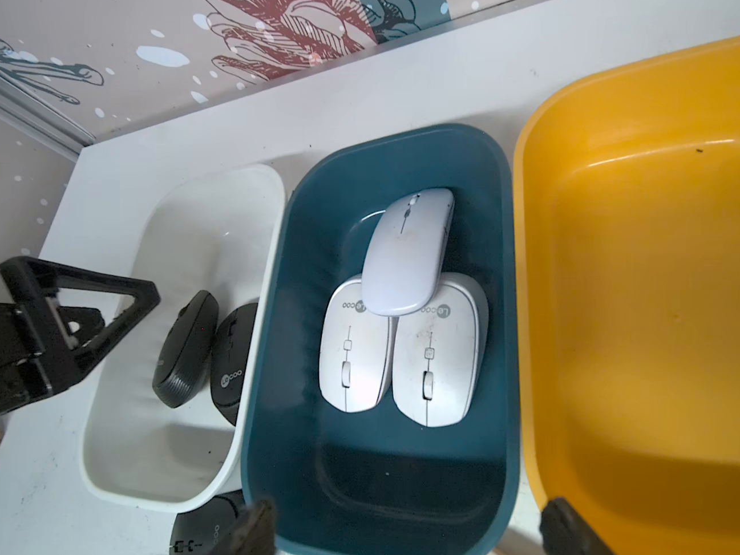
(1) Euclidean distance to the gripper's fingertips: which is smaller, that of the blue bin at (391, 494) or that of the yellow bin at (737, 216)? Name the object. Format: JSON
Solution: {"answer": "blue bin"}
(2) Does a leftward translation of the gripper move it toward the white mouse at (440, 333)? Format: JSON
Solution: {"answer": false}
(3) For the white mouse to reach the blue bin at (391, 494), which vertical direction in the image does it need to move? Format: JSON
Solution: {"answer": "down"}
(4) Would going 200 mm forward leave the gripper's fingertips short of the white mouse? Format: JSON
Solution: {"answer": false}
